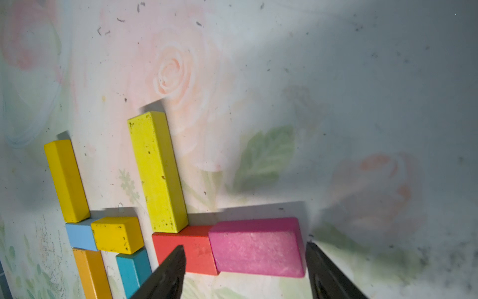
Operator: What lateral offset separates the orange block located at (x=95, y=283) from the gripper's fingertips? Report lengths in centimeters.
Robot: 17.6 cm to the left
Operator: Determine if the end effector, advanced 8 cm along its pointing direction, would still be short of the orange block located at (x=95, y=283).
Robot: no
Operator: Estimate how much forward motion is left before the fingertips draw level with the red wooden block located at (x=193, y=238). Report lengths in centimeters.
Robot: 2.1 cm
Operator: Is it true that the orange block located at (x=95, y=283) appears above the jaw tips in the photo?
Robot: no
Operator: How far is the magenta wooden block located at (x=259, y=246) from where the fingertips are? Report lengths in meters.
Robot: 0.014 m
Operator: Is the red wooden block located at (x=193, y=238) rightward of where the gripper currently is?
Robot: no
